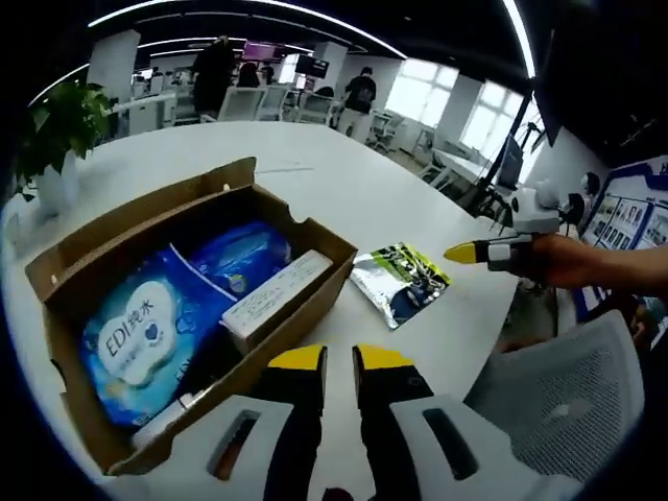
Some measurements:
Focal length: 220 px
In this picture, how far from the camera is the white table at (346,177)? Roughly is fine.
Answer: 566 millimeters
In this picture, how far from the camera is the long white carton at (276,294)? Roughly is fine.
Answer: 172 millimeters
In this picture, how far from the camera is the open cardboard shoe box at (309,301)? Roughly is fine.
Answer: 152 millimeters
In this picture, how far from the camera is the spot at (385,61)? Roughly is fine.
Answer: 4426 millimeters
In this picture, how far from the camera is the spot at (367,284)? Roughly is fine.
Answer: 296 millimeters
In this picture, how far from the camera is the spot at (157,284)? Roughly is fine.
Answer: 147 millimeters
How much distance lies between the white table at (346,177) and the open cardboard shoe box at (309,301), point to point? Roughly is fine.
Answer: 473 millimeters
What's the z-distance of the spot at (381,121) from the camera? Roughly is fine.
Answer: 4148 millimeters
